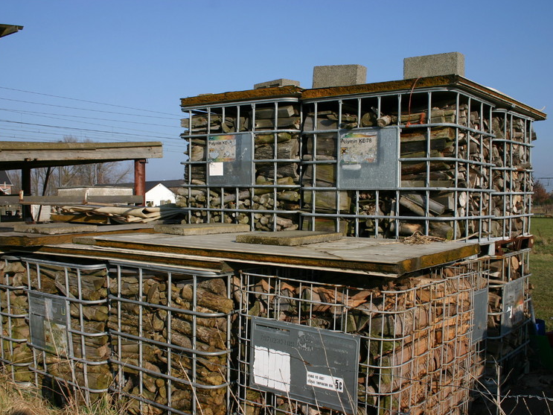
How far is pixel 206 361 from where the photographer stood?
5510mm

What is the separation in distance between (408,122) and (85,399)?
536cm

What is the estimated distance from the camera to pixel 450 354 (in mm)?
6264

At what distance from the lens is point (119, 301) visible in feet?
20.3

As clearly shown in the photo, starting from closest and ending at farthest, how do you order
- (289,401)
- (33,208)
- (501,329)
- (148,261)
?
(289,401) → (148,261) → (501,329) → (33,208)

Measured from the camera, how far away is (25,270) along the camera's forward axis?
23.8 feet

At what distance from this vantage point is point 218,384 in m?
5.56

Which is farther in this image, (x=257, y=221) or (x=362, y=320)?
(x=257, y=221)

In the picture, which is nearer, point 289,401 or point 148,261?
point 289,401

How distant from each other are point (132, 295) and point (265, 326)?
66.4 inches

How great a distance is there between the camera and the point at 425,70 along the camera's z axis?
329 inches

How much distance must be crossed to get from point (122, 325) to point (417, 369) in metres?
3.21

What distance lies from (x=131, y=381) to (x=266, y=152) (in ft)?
13.9

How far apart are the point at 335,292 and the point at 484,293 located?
297 centimetres

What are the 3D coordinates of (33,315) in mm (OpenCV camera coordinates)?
(-3054, 1354, 7007)

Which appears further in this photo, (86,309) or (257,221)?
(257,221)

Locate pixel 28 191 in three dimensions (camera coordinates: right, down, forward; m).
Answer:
(-5.73, -0.38, 12.91)

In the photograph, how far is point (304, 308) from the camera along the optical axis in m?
5.46

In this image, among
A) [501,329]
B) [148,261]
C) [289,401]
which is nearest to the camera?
[289,401]

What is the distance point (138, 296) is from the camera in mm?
6095

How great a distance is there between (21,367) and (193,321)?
3.11 metres

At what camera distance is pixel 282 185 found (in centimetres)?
881

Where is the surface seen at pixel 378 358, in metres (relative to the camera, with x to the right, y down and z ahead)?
(0.92, 1.35, 5.05)
